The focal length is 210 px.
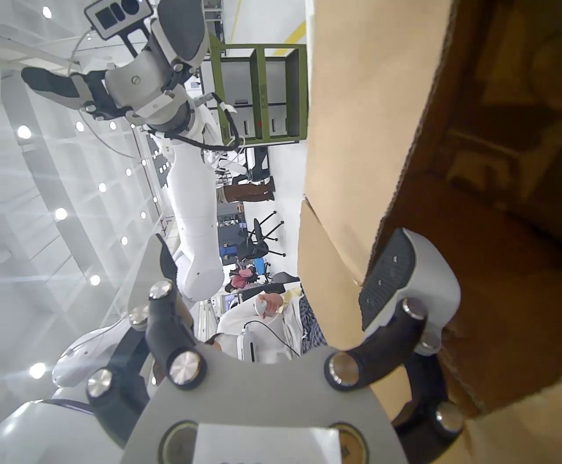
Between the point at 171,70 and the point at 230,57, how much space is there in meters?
1.660

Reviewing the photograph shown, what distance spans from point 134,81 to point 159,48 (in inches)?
1.63

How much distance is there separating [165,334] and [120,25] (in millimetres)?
312

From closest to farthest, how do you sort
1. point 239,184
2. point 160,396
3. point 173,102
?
point 160,396, point 173,102, point 239,184

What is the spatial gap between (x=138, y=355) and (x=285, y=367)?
0.054 m

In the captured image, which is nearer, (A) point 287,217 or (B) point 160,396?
(B) point 160,396

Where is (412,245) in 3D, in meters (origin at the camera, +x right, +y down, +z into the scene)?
(0.057, 0.010, 0.081)

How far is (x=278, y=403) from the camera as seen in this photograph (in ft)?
0.166

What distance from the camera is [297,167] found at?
7.578ft

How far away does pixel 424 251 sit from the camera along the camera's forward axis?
79 mm

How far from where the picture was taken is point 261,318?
96.8 centimetres

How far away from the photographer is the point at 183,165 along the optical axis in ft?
1.153

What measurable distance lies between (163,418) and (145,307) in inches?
1.58

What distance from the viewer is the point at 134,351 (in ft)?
0.233

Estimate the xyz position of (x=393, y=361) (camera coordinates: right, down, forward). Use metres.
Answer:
(0.037, 0.042, 0.059)

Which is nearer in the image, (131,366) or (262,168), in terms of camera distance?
(131,366)

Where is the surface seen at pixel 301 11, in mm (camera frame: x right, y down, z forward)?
(239, -1612, 1507)

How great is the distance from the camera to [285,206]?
2940 mm

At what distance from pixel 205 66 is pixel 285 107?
67.7 cm

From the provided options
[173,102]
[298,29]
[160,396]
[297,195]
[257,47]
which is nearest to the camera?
[160,396]

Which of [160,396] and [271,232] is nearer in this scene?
[160,396]

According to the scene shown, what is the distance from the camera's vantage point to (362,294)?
96 mm

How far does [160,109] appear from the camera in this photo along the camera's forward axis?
23.2 cm
